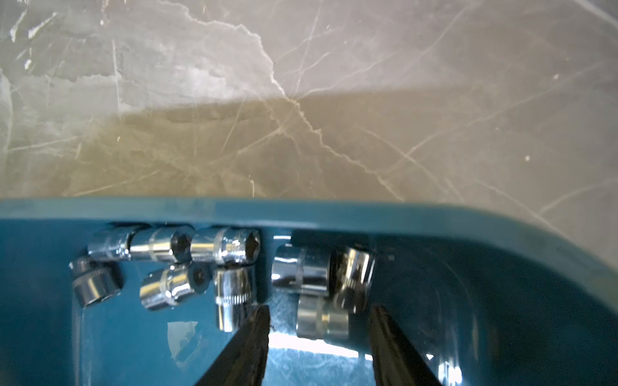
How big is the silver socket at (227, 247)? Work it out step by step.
Physical size ≈ 3.3 cm
Opposite edges: (190, 247), (259, 247)
Size in the image = 259 - 190 = 69 px
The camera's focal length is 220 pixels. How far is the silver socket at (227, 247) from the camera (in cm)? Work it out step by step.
Depth = focal length × physical size / size in the image = 220 × 3.3 / 69 = 10.5 cm
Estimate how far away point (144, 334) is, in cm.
12.9
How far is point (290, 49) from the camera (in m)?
0.12
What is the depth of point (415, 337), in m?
0.10
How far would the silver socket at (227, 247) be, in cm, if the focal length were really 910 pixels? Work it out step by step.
Depth = focal length × physical size / size in the image = 910 × 3.3 / 69 = 43.5 cm
